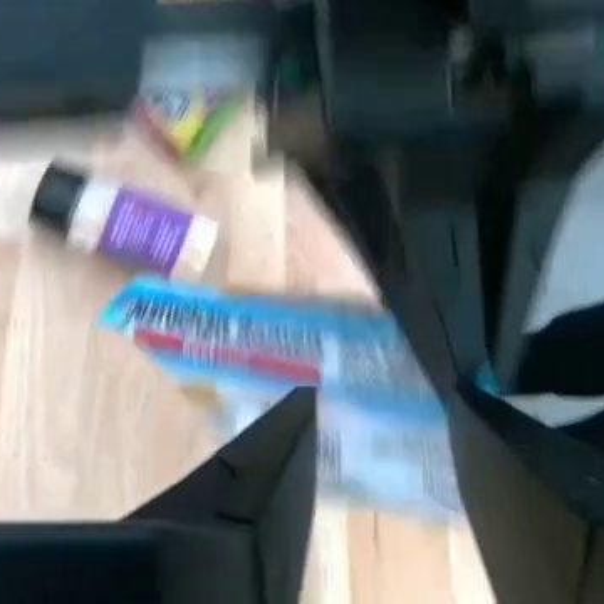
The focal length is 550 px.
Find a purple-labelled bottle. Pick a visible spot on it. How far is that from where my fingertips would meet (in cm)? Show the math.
Where the fingertips would meet: at (378, 402), depth: about 11.0 cm
Purple-labelled bottle: at (116, 220), depth: about 34.2 cm
Forward = object depth - fingertip depth = 34.2 - 11.0 = 23.2 cm
Right of the fingertips: about -14.4 cm
Down from the fingertips: about -7.4 cm
Total distance = sqrt(forward^2 + right^2 + down^2) = sqrt(23.2^2 + (-14.4)^2 + (-7.4)^2) = 28.3 cm
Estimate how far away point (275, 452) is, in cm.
7.6
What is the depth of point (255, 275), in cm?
42.4
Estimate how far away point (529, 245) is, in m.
0.120
